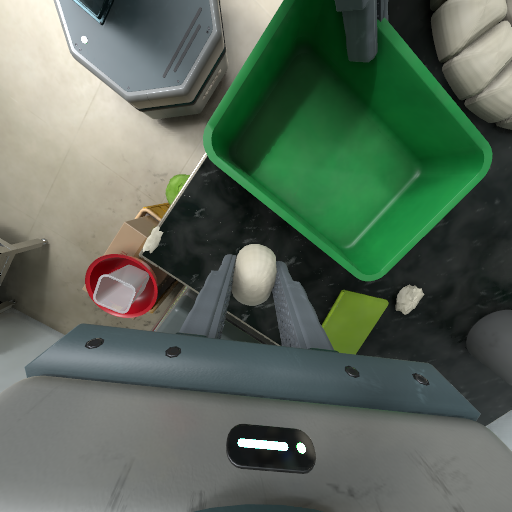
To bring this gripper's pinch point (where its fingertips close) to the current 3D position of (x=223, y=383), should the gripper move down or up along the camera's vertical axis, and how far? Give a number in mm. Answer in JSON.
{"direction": "down", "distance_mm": 22}

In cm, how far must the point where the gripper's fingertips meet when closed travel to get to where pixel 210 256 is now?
12.8

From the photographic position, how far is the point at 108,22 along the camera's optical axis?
720 mm

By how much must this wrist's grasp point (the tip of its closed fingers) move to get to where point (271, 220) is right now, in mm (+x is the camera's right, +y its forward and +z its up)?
(24, 94, 64)

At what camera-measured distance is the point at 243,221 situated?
0.301 meters

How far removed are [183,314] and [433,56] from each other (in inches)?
22.19

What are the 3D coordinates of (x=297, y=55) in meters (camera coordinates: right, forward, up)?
(0.047, 0.240, 0.228)

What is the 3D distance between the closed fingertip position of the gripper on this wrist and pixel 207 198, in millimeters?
140

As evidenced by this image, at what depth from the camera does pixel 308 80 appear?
0.248 m

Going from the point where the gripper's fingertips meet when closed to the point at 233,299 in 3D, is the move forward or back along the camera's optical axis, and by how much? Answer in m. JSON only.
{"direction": "forward", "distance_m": 0.132}

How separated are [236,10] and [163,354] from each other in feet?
4.552

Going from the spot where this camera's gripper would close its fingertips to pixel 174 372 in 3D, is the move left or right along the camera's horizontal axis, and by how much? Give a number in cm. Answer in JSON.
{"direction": "left", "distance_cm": 2.1}

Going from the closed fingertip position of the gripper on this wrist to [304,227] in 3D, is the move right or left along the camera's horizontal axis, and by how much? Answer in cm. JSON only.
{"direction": "right", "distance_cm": 5.4}

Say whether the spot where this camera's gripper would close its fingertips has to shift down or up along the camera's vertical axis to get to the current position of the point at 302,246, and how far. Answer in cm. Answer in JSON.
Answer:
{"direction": "up", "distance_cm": 2.7}

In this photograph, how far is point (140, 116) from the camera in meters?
1.031

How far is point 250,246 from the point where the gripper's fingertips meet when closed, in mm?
31

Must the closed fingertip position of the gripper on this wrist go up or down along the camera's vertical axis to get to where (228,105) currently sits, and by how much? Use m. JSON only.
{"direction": "up", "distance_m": 0.150}

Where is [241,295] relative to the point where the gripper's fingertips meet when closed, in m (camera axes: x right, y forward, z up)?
(-0.010, -0.031, -0.020)

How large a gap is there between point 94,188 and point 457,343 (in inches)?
60.26

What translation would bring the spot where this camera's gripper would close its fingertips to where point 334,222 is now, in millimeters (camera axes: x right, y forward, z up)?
(114, 92, 61)
